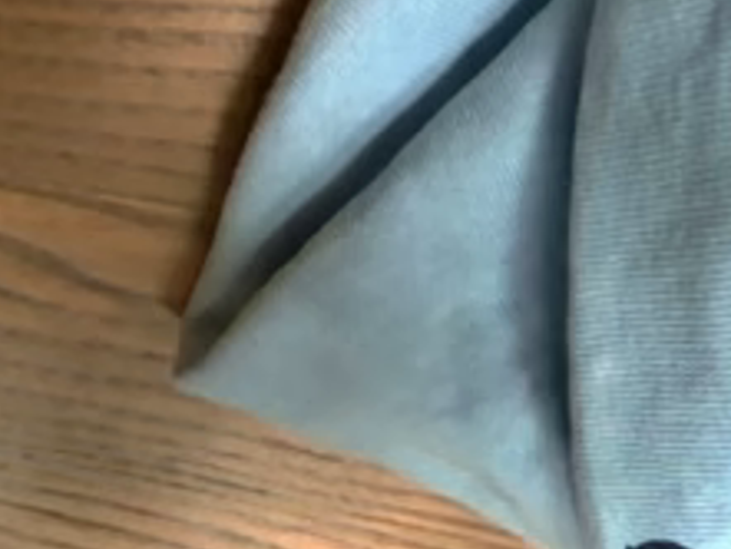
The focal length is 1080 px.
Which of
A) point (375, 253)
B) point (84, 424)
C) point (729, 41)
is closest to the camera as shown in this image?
point (729, 41)

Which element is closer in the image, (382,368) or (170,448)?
(382,368)

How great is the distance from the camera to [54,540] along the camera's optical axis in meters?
0.182

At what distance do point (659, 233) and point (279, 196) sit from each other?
5.2cm

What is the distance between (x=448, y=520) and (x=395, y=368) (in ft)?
0.161

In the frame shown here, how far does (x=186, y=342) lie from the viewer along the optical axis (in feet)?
0.561

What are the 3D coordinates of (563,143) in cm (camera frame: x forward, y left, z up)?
(14.2, -2.3, 1.6)

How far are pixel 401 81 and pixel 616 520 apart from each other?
6.1 centimetres

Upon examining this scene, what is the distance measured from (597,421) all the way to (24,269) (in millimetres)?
85

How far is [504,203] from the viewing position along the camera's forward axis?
0.475ft

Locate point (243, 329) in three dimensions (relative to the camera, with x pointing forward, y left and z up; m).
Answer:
(0.160, 0.018, -0.008)

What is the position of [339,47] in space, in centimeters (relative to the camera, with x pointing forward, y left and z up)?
(14.3, 0.4, 3.0)

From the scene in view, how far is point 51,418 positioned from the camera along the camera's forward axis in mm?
174

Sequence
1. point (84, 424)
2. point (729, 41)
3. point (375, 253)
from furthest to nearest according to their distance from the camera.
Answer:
point (84, 424) > point (375, 253) > point (729, 41)

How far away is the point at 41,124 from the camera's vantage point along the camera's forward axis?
15.4 centimetres

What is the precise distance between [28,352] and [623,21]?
0.329 feet

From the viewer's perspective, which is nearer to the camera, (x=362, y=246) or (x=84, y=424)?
(x=362, y=246)

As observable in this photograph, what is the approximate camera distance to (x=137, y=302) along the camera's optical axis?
16.8cm

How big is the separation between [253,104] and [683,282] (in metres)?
0.063

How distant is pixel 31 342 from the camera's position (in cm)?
16.8

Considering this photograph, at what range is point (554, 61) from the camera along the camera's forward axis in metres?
0.141

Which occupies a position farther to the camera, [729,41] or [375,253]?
[375,253]

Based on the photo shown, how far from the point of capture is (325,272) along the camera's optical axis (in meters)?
0.152
